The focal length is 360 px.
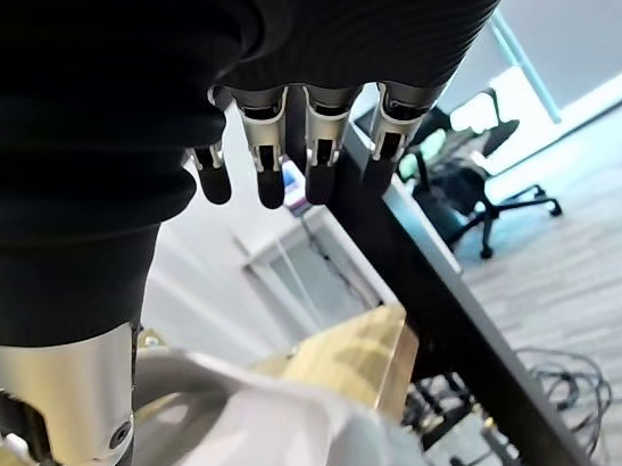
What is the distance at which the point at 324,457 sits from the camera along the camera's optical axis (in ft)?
0.36

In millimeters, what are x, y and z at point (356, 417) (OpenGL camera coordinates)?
(16, -63, -119)

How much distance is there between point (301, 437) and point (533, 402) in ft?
0.46

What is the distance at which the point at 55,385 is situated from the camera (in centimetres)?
6.5

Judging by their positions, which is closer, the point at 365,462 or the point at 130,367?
the point at 130,367

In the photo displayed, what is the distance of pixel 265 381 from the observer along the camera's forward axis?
0.14m

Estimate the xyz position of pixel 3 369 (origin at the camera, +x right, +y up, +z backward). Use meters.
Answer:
(-0.056, -0.025, -0.062)

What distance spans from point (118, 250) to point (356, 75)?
0.06 meters

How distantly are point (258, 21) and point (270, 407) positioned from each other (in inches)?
4.83

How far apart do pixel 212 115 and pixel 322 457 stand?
10.6 centimetres

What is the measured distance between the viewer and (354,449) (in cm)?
11.4

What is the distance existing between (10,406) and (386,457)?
0.363 feet

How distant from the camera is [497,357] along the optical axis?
0.18 meters

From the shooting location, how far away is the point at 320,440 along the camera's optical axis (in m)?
0.11

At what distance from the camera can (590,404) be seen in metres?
0.80

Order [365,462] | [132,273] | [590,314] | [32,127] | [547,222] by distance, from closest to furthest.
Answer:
[32,127] → [132,273] → [365,462] → [590,314] → [547,222]

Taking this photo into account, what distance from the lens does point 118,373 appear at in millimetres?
73

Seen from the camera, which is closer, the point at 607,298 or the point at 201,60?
the point at 201,60

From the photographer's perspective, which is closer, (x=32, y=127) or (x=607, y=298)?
(x=32, y=127)

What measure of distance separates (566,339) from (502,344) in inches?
38.98

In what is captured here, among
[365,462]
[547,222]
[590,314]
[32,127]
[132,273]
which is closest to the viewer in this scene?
[32,127]

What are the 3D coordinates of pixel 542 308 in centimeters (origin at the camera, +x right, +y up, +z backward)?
(68.9, -22.6, -107.1)

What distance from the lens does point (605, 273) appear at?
1048mm
